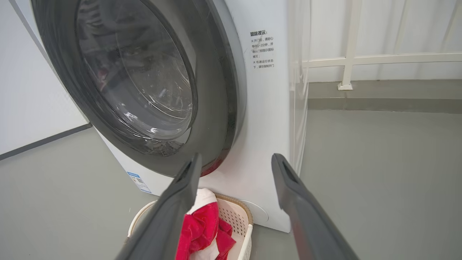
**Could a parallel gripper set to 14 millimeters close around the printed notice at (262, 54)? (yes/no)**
no

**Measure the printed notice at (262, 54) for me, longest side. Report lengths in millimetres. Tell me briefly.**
Roughly 49 millimeters at its longest.

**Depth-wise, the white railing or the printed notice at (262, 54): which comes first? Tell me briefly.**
Should be the printed notice.

